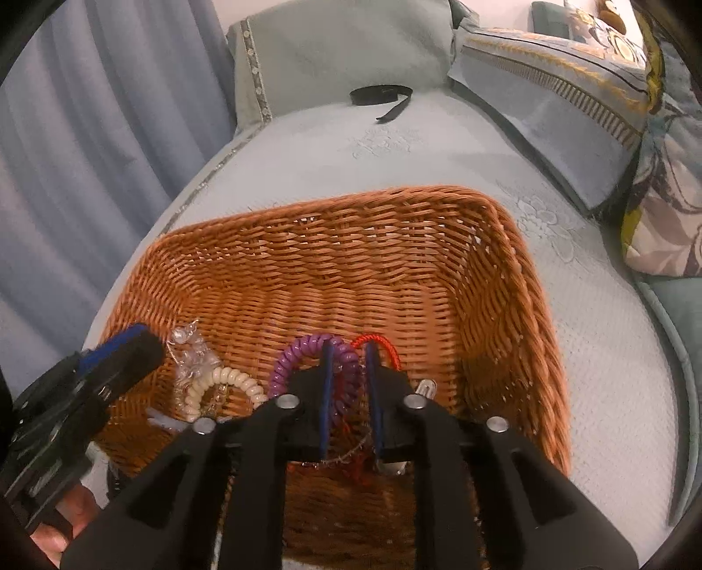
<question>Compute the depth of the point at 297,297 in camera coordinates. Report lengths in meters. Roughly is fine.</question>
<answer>Approx. 0.20 m</answer>
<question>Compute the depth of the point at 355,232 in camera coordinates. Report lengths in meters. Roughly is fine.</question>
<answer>Approx. 0.17 m</answer>
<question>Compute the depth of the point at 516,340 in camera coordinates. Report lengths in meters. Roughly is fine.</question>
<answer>Approx. 0.10 m</answer>
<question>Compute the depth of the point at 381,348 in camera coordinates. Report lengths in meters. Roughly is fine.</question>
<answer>Approx. 0.15 m</answer>
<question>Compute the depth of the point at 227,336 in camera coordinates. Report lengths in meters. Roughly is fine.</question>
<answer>Approx. 0.18 m</answer>
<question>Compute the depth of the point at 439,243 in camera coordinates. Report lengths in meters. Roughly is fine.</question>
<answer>Approx. 0.17 m</answer>
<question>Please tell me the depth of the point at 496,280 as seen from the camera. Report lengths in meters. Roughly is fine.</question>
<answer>Approx. 0.12 m</answer>
